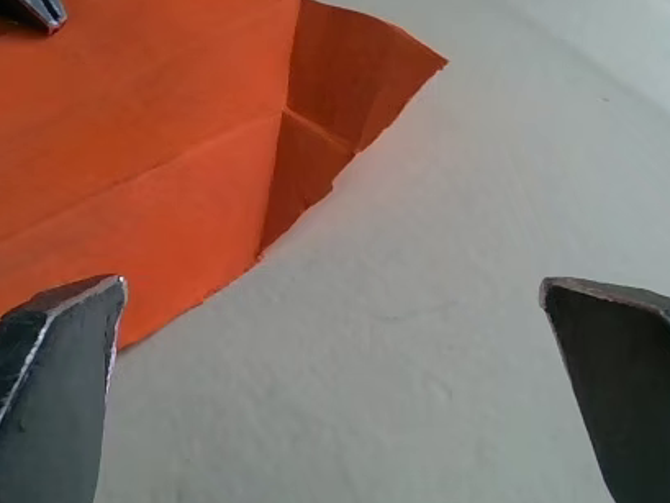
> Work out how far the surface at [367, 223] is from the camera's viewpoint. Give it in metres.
0.17
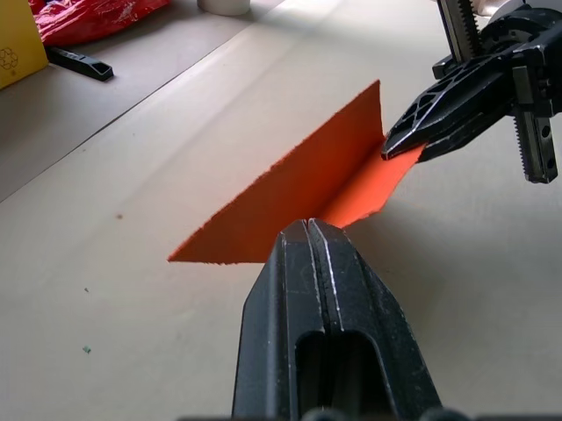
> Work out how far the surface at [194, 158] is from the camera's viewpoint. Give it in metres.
0.24
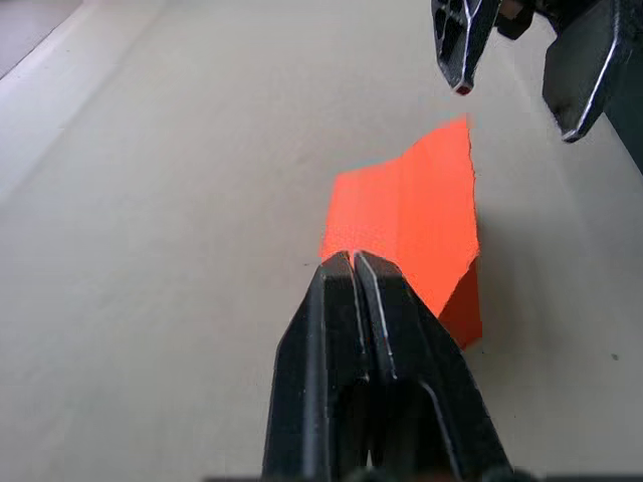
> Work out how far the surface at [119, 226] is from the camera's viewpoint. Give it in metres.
0.19
